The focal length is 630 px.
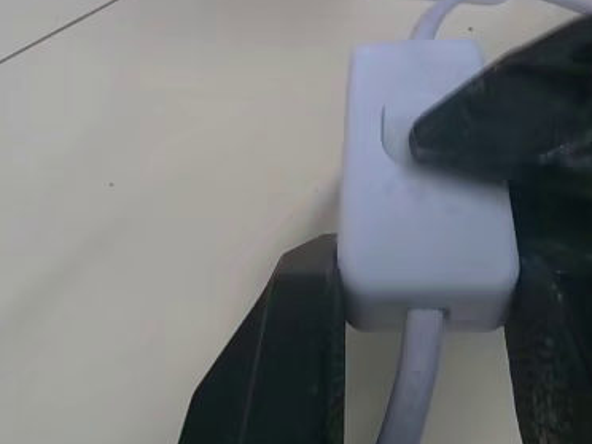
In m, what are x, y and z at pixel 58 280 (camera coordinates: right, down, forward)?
(-0.065, 0.016, 0.183)

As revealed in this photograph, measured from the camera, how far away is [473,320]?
3.24 inches

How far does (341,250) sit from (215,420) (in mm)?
29

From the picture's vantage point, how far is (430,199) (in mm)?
84

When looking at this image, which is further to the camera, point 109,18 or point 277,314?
point 109,18

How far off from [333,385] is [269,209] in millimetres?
131

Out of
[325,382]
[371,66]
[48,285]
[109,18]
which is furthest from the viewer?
[109,18]

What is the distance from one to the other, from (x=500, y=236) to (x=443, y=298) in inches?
0.43

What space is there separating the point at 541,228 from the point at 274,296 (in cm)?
4.2

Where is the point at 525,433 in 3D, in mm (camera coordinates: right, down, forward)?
(29, 27, 78)

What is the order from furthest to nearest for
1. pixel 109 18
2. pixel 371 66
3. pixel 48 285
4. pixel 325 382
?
pixel 109 18
pixel 48 285
pixel 371 66
pixel 325 382

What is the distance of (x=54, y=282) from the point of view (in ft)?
0.600

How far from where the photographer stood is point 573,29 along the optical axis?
0.081 metres

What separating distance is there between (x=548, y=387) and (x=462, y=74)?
0.052m

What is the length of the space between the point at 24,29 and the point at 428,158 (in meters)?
0.219

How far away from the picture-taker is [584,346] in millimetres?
62

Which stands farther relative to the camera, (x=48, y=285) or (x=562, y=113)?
(x=48, y=285)

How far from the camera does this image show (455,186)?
84 mm

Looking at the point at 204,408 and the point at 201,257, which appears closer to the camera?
the point at 204,408

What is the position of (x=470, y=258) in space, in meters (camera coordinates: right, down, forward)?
(0.022, 0.005, 0.078)

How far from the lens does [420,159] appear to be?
86mm

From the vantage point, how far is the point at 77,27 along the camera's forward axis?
0.829 ft

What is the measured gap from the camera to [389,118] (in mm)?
94
